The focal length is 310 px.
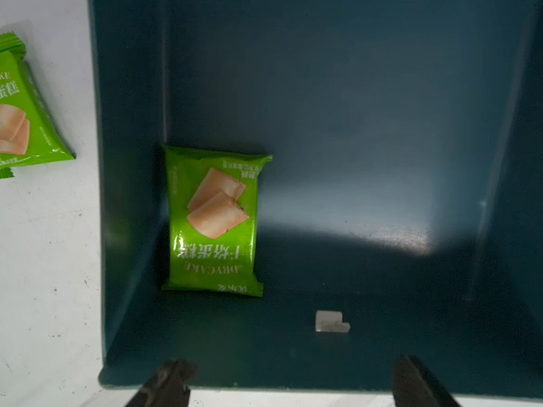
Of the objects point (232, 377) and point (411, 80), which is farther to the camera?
point (411, 80)

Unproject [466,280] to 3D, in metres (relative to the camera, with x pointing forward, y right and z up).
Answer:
(0.190, 0.120, -0.044)

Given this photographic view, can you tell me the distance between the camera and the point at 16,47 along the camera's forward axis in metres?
0.205

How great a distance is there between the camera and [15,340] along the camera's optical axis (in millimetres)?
253

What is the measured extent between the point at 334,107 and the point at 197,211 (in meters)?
0.086

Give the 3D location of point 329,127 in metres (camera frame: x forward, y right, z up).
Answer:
(0.164, 0.031, 0.038)

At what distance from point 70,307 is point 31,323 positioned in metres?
0.034

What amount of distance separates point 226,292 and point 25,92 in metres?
0.180

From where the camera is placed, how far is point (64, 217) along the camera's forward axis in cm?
23.5

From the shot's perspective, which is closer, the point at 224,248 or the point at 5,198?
the point at 224,248

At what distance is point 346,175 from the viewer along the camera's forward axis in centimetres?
17.2

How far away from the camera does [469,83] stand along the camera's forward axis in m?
0.158

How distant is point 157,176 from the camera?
161 mm

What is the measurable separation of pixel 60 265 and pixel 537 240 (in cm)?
30.5

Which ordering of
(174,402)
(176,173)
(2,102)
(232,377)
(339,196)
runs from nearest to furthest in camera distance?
(174,402) → (232,377) → (176,173) → (339,196) → (2,102)

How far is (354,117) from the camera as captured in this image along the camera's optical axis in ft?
0.534

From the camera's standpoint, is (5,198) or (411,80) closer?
(411,80)

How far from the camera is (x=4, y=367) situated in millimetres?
258

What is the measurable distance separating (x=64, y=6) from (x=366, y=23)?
198 mm

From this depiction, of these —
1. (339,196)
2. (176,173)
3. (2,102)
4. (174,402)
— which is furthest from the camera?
(2,102)

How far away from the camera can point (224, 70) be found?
0.519 feet

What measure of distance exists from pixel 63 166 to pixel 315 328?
0.669ft

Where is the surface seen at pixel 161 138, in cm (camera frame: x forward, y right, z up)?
(16.4, -5.7, 3.2)
